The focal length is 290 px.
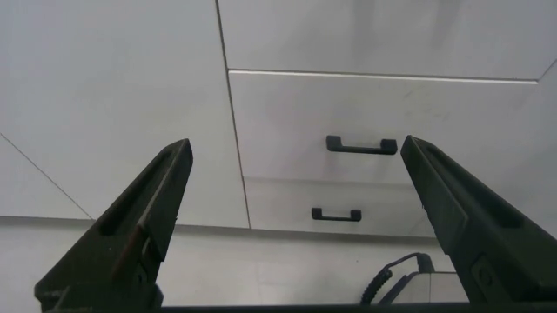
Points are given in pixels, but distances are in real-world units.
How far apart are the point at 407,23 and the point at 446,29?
4.2 cm

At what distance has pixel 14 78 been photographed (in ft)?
1.16

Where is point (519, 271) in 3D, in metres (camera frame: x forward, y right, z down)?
(0.068, 0.059, 0.027)

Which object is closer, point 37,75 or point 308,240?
point 37,75

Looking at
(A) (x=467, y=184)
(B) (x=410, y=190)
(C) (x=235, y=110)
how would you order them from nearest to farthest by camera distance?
(A) (x=467, y=184), (C) (x=235, y=110), (B) (x=410, y=190)

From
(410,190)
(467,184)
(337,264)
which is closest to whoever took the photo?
(467,184)

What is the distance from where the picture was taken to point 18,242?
2.339ft

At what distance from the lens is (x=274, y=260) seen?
0.69 metres

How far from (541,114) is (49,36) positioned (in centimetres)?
60.6

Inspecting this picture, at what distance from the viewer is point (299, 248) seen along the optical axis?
2.322ft

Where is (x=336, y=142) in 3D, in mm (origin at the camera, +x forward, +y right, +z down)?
(408, 85, -29)

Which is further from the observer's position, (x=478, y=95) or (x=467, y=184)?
(x=478, y=95)

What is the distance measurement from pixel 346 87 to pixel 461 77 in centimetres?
13.3

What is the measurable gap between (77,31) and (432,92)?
0.41 m

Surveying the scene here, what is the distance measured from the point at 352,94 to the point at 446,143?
0.18 m

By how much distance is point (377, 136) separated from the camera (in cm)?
40.7

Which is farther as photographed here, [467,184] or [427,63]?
[427,63]

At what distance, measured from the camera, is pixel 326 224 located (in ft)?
2.06

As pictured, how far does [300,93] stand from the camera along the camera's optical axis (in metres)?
0.35

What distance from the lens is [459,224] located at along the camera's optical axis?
0.09m

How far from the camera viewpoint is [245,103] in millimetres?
369

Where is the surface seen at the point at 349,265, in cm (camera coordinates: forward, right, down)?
(68.6, 17.5, 25.2)

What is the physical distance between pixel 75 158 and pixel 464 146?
0.62 m
